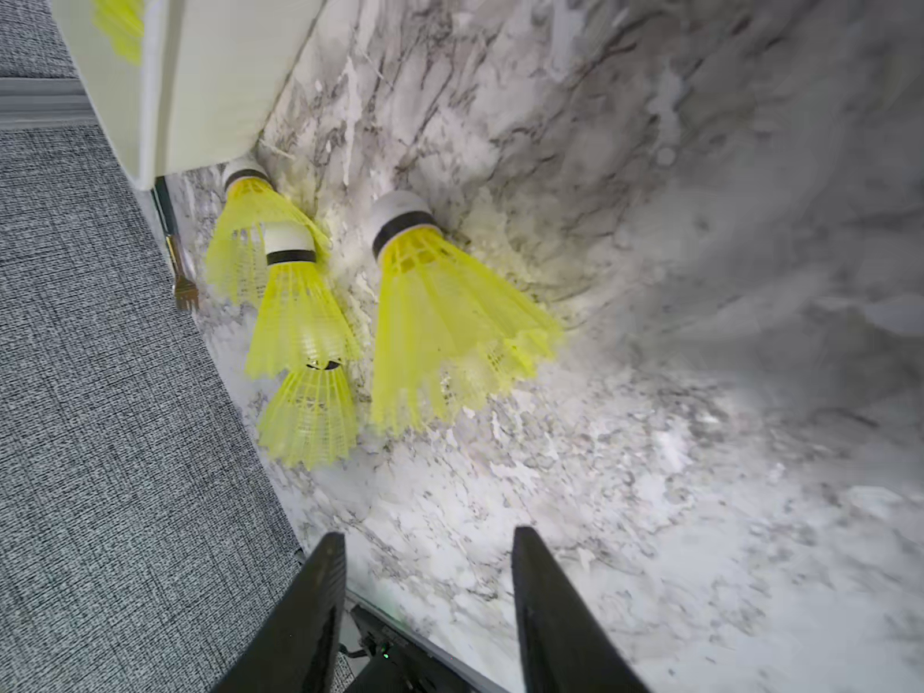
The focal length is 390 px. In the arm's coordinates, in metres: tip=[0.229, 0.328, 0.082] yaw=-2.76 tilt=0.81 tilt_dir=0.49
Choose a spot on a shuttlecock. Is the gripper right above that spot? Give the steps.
Shuttlecock: pixel (307, 427)
Spot straight below the gripper: (574, 415)
Gap right in the image ≈ -0.127 m
Gap up in the image ≈ -0.063 m
Image right, in the arm's axes = (cos(yaw), sin(yaw)) = (cos(-2.76), sin(-2.76)) = (-0.928, -0.372)
Image up, in the arm's axes = (-sin(yaw), cos(yaw)) = (0.372, -0.928)
Move = gap right * image right + gap up * image up = -0.127 * (-0.928, -0.372) + (-0.063) * (0.372, -0.928) = (0.094, 0.106) m
Goal = tip + move = (0.229, 0.328) + (0.094, 0.106) = (0.323, 0.434) m
Distance to move = sqrt(0.094^2 + 0.106^2) = 0.142 m
Lined up (within 0.02 m)? 0.142 >= 0.02, so no
